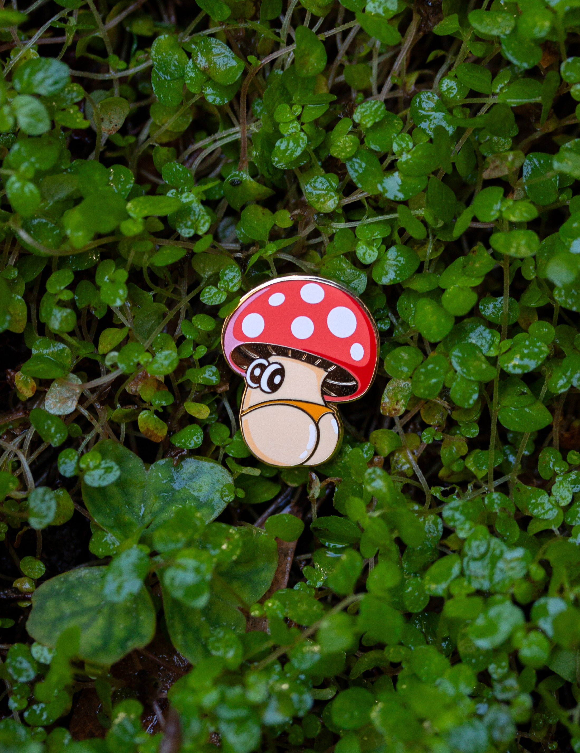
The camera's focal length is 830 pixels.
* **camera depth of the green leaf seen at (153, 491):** 13.7 cm.
